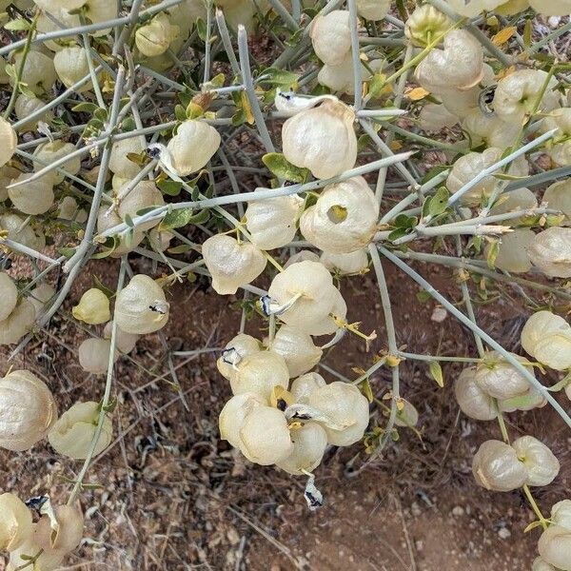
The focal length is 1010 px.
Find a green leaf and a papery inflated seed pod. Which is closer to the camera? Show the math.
Green leaf: pixel (285, 167), depth ≈ 25.7 cm
Papery inflated seed pod: pixel (476, 168), depth ≈ 28.3 cm
Comparison: 25.7 < 28.3
Closer: green leaf
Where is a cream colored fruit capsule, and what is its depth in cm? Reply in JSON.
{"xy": [322, 139], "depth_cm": 23.6}
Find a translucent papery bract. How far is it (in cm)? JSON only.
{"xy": [231, 263], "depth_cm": 27.3}
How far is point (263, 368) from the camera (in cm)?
27.0
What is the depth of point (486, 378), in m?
0.325
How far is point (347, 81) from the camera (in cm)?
29.2
